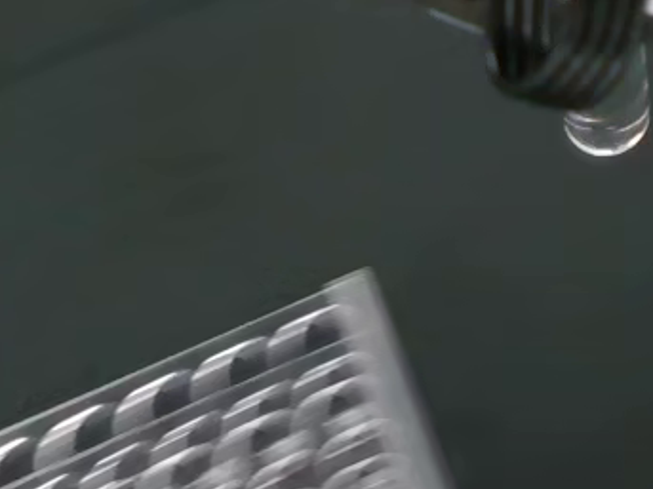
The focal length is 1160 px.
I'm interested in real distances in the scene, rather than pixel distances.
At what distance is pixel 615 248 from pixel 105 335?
0.19 m

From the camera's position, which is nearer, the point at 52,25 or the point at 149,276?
the point at 149,276

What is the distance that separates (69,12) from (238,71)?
8.9cm

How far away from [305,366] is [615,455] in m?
0.11

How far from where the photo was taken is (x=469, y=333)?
407 millimetres

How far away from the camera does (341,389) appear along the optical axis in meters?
0.40

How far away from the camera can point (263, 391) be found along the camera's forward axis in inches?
16.17

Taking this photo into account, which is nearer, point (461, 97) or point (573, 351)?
point (573, 351)

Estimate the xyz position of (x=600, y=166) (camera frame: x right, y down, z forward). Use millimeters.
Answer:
(102, -29, 428)

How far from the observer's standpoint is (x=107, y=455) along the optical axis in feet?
1.35

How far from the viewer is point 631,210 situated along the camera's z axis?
0.42 meters

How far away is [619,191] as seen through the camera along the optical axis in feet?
1.39

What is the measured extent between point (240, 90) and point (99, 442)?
0.508 ft

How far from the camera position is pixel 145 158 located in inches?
18.59

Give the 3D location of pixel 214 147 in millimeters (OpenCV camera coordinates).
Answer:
(-45, -39, 468)

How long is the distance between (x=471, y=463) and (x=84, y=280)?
16.6cm

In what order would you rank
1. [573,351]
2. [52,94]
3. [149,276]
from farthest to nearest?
[52,94] > [149,276] > [573,351]

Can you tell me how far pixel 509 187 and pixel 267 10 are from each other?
13.8 cm

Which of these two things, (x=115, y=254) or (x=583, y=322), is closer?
(x=583, y=322)

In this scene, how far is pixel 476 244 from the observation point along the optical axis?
0.42m

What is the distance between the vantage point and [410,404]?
398mm

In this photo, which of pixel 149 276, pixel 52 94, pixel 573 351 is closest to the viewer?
pixel 573 351

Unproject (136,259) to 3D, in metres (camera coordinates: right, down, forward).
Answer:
(-0.073, 0.006, 0.451)
